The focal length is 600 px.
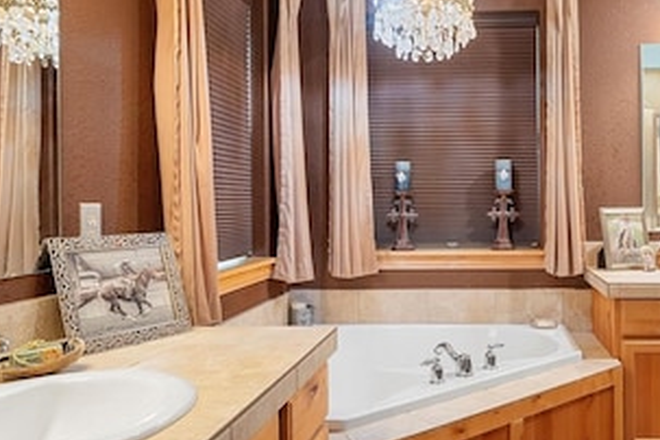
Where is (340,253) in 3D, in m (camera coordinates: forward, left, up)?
(3.15, -0.09, -0.17)

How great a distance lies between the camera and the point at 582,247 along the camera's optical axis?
2.89 metres

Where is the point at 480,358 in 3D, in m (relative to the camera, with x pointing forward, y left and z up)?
(2.95, -0.77, -0.70)

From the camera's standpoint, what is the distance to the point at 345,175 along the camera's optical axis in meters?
3.13

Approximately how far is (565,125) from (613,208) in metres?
0.53

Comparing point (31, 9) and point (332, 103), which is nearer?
point (31, 9)

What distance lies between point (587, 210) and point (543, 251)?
13.1 inches

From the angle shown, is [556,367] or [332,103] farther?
[332,103]

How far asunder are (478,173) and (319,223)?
0.91 m

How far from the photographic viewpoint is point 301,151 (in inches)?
123

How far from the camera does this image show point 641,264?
2810mm

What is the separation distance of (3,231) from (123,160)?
1.53 ft

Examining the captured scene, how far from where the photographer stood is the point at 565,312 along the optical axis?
2.99m

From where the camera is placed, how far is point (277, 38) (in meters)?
3.13

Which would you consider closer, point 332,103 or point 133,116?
point 133,116

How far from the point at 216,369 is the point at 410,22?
164 centimetres

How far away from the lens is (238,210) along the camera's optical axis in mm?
2986

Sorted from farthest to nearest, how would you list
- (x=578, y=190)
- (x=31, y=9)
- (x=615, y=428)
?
1. (x=578, y=190)
2. (x=615, y=428)
3. (x=31, y=9)

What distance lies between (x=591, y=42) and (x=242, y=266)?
212cm

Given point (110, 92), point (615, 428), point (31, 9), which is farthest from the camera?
point (615, 428)

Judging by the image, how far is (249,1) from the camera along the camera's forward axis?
312 cm

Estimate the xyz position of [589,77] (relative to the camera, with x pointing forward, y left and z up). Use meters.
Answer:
(3.02, -1.40, 0.77)

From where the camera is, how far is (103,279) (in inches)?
66.4
